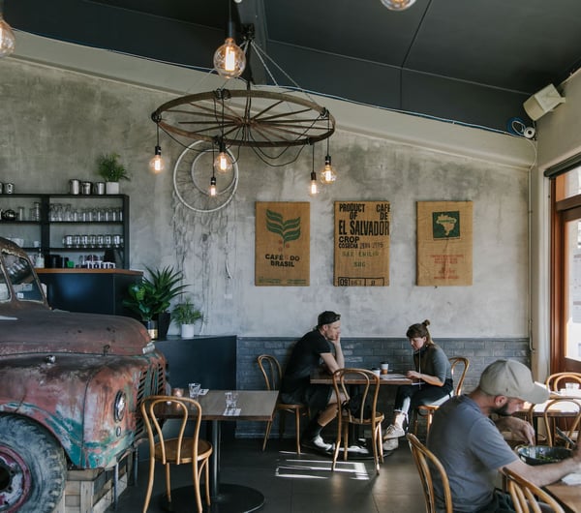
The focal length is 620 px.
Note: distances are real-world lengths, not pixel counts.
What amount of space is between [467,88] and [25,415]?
216 inches

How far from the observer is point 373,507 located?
459 centimetres

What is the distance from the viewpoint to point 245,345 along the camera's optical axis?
6.89m

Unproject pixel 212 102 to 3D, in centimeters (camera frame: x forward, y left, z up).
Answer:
(671, 84, 167)

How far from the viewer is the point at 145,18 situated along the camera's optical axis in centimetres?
692

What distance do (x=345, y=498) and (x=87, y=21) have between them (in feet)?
18.5

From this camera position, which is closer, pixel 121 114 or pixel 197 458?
pixel 197 458

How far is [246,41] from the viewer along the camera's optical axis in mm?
5262

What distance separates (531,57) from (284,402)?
410 centimetres

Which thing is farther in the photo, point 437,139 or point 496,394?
point 437,139

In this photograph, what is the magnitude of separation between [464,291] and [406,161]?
5.22 ft

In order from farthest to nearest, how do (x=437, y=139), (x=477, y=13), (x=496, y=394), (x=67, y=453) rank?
1. (x=437, y=139)
2. (x=477, y=13)
3. (x=67, y=453)
4. (x=496, y=394)

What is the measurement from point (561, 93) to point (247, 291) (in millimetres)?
3808

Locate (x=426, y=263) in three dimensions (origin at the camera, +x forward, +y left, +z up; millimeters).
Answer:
(6855, -1506, -80)

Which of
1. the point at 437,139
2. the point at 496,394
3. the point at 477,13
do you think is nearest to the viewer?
the point at 496,394

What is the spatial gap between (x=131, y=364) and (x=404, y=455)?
3.06 meters

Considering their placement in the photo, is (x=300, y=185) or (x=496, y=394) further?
(x=300, y=185)

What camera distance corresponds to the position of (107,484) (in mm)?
4543

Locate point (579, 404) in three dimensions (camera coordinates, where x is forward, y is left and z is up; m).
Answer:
(4.40, -2.05, -1.05)

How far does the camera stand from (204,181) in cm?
699

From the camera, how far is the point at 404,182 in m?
6.92

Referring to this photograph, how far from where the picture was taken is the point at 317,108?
4.83 m

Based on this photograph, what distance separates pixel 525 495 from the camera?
2334 mm
